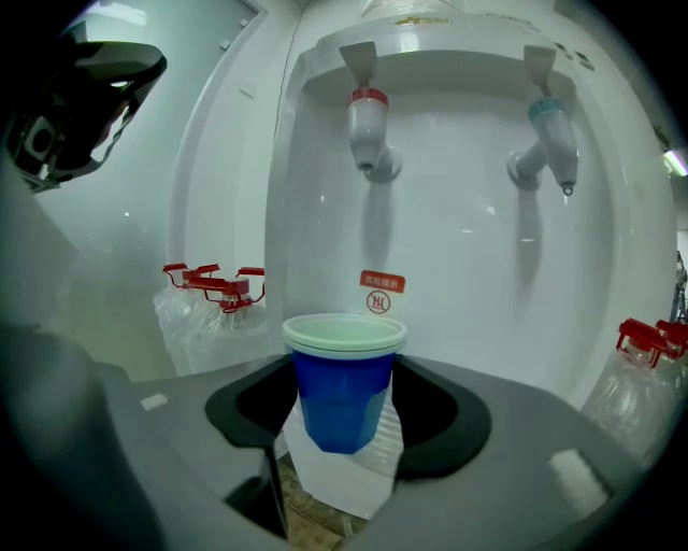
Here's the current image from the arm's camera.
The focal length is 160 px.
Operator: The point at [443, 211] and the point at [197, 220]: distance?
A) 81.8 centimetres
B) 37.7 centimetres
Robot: A)
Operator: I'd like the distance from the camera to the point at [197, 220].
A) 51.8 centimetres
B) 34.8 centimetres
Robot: A)
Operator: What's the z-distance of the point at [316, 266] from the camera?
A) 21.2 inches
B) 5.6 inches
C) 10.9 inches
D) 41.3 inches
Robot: B)
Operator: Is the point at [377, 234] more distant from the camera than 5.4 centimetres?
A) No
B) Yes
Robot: B)
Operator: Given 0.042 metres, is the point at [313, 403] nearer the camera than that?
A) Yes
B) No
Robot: B)
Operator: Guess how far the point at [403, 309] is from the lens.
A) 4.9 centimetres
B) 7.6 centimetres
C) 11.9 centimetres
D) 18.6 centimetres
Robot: C)
